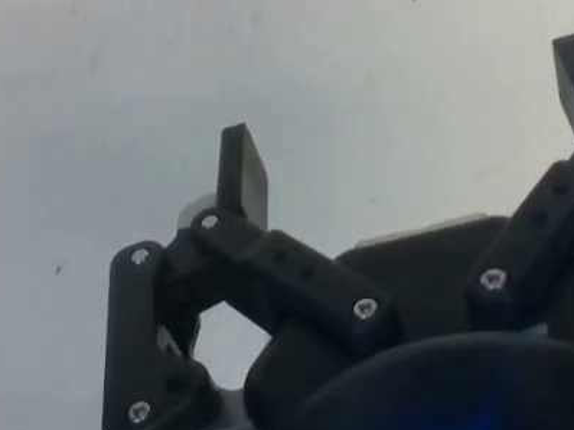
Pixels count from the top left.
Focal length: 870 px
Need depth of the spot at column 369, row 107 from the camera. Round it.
~54 centimetres.

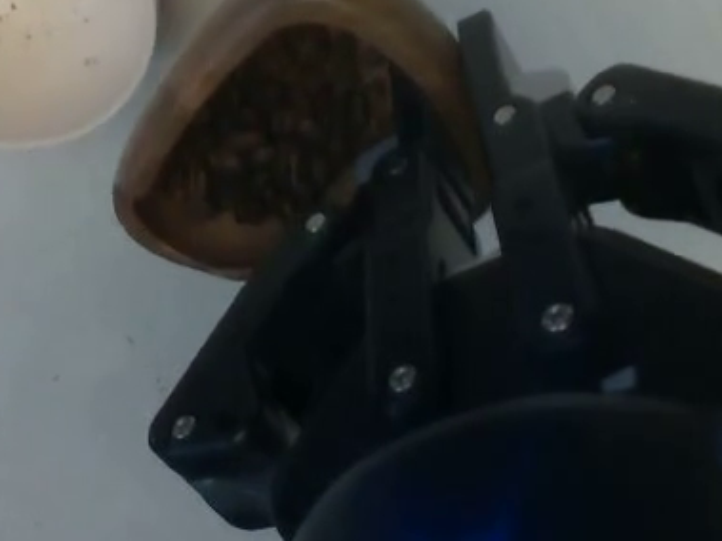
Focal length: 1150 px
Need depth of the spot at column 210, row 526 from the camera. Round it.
~61 centimetres.

